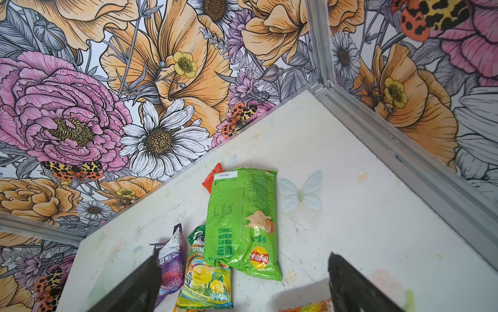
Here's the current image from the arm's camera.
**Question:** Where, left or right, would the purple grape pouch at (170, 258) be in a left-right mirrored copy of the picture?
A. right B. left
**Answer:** A.

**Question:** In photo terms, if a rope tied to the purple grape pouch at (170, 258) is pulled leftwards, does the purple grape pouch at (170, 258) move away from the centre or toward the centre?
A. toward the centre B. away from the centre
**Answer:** B.

